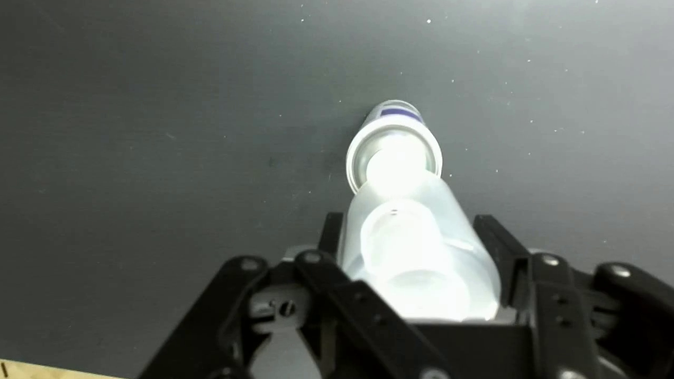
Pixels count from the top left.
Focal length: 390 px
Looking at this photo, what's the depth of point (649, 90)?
Roughly 35.8 centimetres.
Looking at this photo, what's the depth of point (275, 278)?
Roughly 11.8 centimetres.
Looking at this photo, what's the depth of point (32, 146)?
Roughly 46.6 centimetres.
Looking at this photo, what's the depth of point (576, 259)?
Roughly 41.5 centimetres.
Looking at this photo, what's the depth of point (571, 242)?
Roughly 41.0 centimetres.
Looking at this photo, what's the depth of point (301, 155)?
Roughly 42.3 centimetres.
